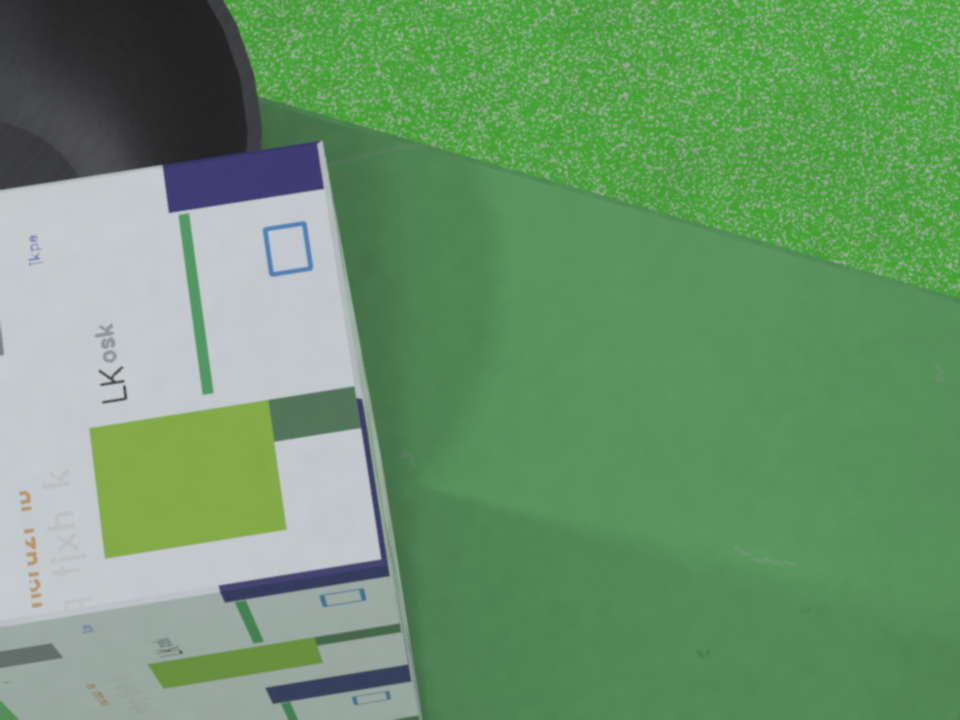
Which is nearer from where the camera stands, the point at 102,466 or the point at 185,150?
the point at 102,466

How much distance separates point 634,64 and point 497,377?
918 mm

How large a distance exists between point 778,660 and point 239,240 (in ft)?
0.69

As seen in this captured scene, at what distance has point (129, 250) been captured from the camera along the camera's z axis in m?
0.40

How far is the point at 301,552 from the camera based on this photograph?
38.3 cm

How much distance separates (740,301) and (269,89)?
36.22 inches

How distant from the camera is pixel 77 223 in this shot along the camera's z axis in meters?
0.40

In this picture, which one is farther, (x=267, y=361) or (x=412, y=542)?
(x=412, y=542)

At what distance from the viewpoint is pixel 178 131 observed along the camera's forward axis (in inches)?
23.05

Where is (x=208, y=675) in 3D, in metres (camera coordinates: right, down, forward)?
(-0.044, 0.051, 0.432)

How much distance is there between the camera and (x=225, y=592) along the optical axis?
15.06 inches

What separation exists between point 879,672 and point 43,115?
0.22 meters

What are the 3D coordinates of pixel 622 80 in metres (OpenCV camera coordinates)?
(0.079, -0.154, 1.483)

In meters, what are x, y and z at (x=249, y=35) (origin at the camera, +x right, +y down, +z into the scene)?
(-0.128, -0.181, 1.495)

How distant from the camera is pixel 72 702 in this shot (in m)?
0.43

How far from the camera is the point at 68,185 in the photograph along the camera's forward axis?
40.1 cm

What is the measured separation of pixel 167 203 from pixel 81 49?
0.21 m

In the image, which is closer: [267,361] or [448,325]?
[267,361]

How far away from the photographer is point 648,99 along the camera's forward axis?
147.9 centimetres

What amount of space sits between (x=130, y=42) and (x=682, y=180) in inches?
35.19

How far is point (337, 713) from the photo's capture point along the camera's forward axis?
0.48 meters
